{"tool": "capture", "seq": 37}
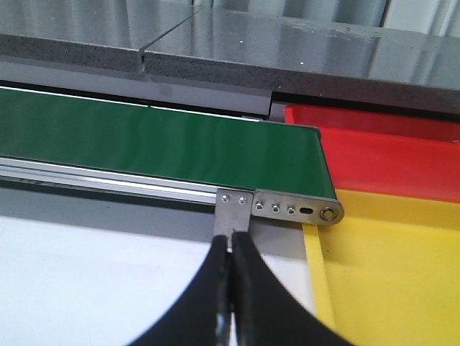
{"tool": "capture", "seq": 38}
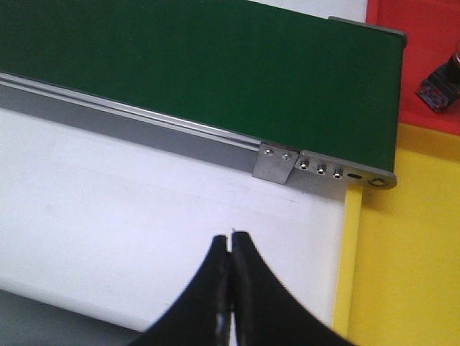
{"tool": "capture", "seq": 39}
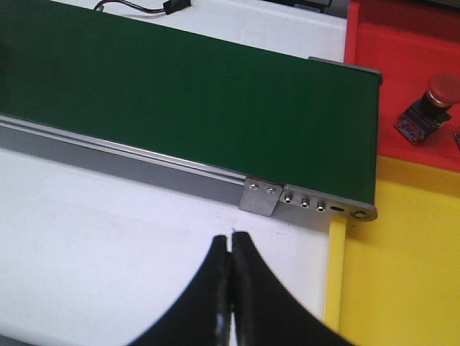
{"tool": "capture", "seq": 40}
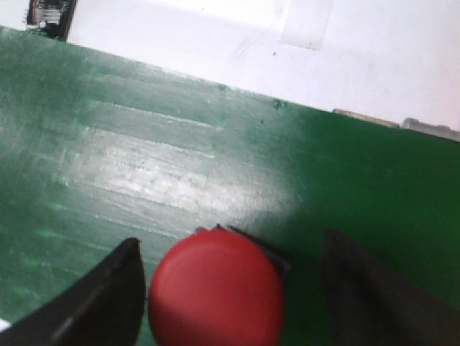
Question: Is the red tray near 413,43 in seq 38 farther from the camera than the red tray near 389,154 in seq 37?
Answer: No.

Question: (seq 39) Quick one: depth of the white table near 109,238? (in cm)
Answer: 34.1

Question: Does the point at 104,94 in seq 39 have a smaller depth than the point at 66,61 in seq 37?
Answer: Yes.

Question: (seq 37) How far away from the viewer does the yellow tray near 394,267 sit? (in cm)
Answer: 34.3

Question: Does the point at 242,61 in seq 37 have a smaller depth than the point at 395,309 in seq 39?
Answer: No.

